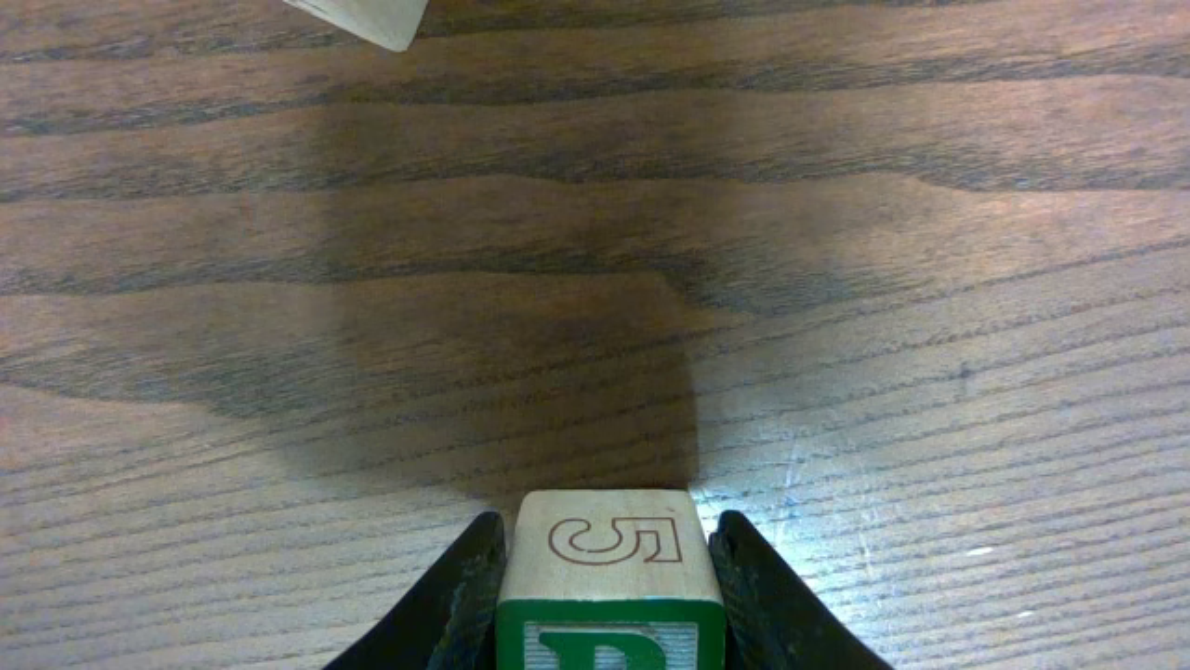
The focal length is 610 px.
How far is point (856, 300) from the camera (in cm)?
10.1
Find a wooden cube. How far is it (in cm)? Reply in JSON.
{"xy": [608, 605], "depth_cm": 7.2}
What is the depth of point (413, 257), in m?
0.096
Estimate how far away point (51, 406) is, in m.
0.099
